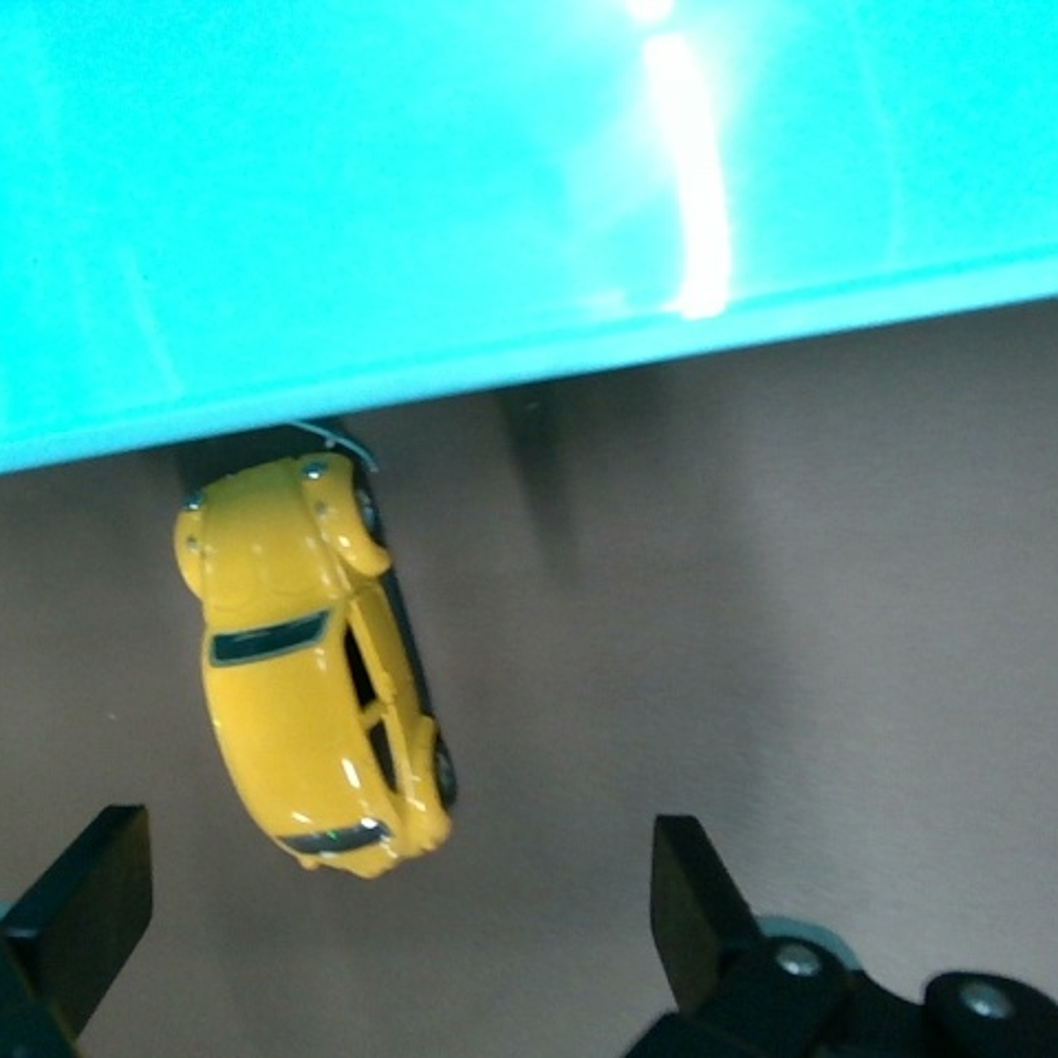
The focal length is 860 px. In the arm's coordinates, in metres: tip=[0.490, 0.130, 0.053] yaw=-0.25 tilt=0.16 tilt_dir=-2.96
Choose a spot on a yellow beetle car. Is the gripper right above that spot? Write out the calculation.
Yellow beetle car: pixel (333, 750)
Spot straight below the gripper: (445, 755)
Error right in the image ≈ -0.022 m
Error up in the image ≈ 0.010 m
Image right, in the arm's axes = (cos(yaw), sin(yaw)) = (cos(-0.25), sin(-0.25)) = (0.969, -0.247)
Image up, in the arm's axes = (-sin(yaw), cos(yaw)) = (0.247, 0.969)
Move = error right × image right + error up × image up = -0.022 × (0.969, -0.247) + 0.010 × (0.247, 0.969) = (-0.019, 0.015) m
Target = tip + move = (0.490, 0.130) + (-0.019, 0.015) = (0.471, 0.145) m
Length of the move = √((-0.019)² + 0.015²) = 0.024 m
Lined up (within 0.02 m)? 0.024 ≥ 0.02, so no
